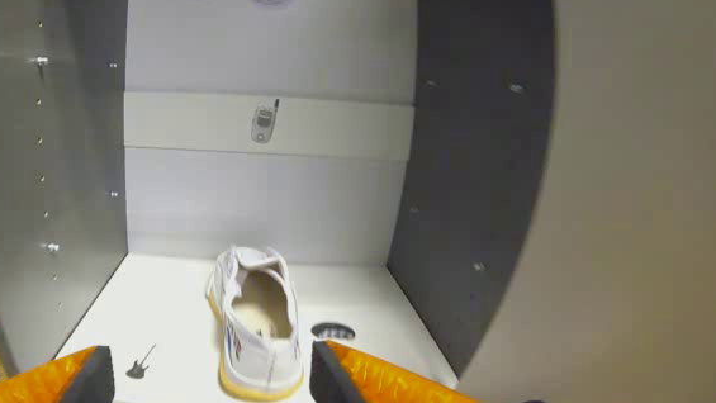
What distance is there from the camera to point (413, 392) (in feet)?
0.38

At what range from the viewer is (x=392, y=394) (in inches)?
4.49

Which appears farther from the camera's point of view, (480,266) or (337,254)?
(337,254)

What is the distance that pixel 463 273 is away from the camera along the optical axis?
35.9 centimetres

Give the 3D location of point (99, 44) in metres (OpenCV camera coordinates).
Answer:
(-0.231, -0.170, 0.305)

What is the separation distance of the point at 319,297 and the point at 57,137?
12.46 inches

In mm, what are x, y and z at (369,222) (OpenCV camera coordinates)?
(16, 30, 530)

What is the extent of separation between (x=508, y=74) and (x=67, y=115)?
13.70 inches

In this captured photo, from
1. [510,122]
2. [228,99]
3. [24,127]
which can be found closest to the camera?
[24,127]

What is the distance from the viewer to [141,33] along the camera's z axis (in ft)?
1.24

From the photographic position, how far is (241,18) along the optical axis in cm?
40.5

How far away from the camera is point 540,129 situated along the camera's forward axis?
0.26m

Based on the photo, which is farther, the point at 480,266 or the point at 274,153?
the point at 274,153

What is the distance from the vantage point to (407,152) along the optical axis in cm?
50.3

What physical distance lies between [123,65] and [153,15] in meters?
0.07

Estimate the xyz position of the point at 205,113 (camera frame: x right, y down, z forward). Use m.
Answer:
(-0.165, -0.113, 0.428)

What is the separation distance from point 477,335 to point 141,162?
40.5 centimetres

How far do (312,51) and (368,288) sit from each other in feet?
1.03

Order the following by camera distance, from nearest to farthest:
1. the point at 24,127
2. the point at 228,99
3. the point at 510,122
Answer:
1. the point at 24,127
2. the point at 510,122
3. the point at 228,99

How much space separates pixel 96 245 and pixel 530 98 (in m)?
0.40

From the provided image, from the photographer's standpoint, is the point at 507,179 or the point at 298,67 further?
the point at 298,67

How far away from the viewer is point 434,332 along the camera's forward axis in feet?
1.28

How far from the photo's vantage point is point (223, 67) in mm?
418
